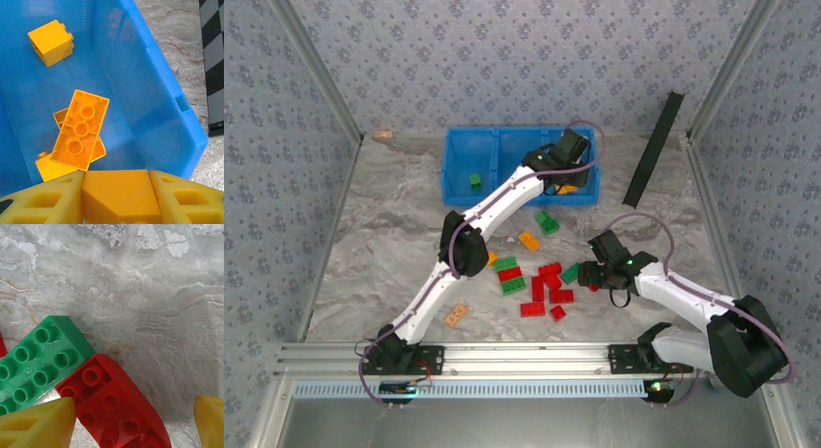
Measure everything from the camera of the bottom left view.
### How far back from the lens is the red brick at (109, 410)? Roughly is fine.
3 inches

### Where's the red brick at (109, 410) relative to the claw, left or right?
Left

